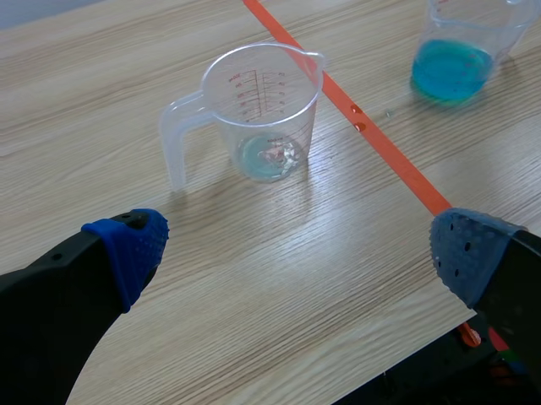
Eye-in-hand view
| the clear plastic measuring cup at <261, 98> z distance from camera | 31.0 centimetres |
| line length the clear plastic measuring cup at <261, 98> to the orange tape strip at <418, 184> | 16.4 centimetres |
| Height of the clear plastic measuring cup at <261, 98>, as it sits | 8.8 centimetres |
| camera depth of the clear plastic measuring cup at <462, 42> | 29.2 centimetres |
